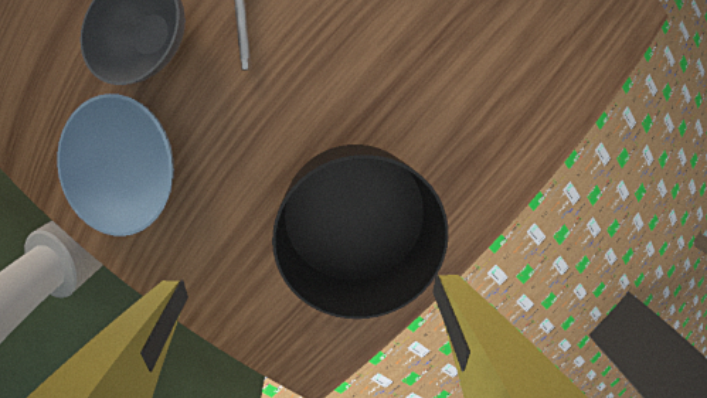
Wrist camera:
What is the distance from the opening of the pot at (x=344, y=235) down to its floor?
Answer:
approximately 2.6 inches
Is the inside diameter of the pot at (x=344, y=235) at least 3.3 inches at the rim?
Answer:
yes
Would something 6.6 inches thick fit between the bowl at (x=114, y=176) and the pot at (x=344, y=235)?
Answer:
no
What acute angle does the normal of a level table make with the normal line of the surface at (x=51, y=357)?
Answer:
approximately 90°
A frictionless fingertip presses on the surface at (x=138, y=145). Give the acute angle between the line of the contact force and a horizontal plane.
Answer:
approximately 90°
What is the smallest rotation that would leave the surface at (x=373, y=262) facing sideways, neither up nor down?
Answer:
approximately 90°
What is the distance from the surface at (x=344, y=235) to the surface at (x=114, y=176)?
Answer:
approximately 9.6 inches
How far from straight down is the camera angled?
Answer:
approximately 16°
